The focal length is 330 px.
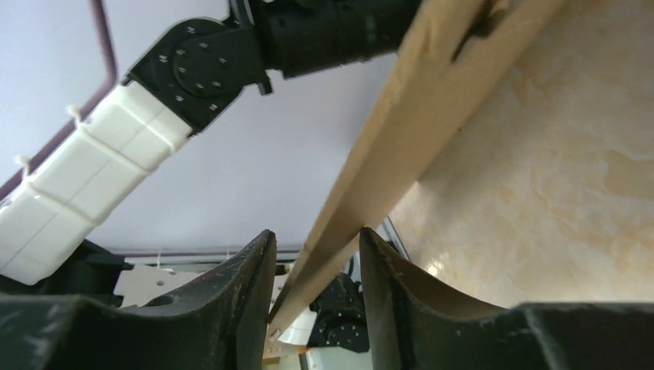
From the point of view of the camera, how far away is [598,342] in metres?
0.031

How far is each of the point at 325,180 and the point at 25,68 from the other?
48.1 cm

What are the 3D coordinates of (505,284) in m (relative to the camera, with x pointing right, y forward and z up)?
(0.161, 0.299, -0.087)

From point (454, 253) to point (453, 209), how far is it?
0.048 metres

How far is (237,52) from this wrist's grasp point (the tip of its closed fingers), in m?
0.134

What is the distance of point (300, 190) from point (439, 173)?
342 millimetres

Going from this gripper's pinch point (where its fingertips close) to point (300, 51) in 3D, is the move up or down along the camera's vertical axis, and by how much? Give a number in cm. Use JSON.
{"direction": "up", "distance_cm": 11.6}

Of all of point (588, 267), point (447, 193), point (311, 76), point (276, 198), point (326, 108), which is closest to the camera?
point (588, 267)

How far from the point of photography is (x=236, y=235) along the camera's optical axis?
718 millimetres

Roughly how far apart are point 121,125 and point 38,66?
339mm

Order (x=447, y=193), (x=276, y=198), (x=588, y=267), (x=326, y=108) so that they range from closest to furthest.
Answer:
1. (x=588, y=267)
2. (x=447, y=193)
3. (x=326, y=108)
4. (x=276, y=198)

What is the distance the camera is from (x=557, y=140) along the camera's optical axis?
0.255 m

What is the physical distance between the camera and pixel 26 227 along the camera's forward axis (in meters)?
0.234

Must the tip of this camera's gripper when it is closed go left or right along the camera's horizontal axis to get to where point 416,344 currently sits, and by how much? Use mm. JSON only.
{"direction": "right", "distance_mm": 19}

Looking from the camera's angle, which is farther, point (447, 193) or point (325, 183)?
point (325, 183)

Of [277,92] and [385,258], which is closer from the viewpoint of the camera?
[385,258]

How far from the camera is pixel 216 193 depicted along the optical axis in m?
0.633

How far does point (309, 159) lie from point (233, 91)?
411 millimetres

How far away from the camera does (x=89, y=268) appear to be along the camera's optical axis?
303 mm

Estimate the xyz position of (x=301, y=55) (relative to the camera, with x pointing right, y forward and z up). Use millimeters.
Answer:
(-18, 234, 93)

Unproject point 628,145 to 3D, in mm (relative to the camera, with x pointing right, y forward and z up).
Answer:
(193, 211, 27)

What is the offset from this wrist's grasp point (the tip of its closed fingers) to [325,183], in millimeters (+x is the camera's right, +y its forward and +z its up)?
(-1, 535, 28)

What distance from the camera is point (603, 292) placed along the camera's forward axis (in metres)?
0.223

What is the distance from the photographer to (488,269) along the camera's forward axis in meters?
0.319

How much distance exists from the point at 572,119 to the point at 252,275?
0.866ft

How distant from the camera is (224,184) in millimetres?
622
